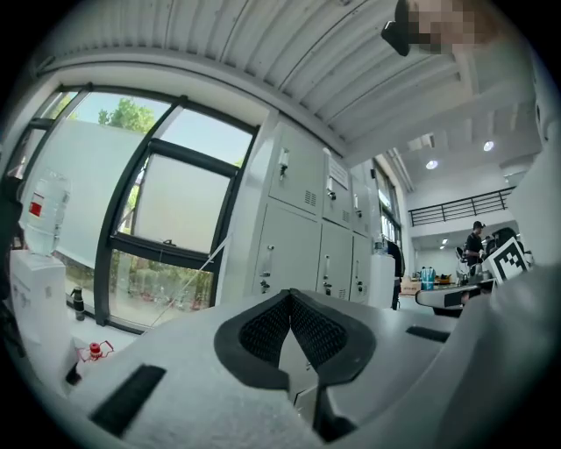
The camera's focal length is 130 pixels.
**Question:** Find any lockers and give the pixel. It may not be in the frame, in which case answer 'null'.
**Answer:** 301,229

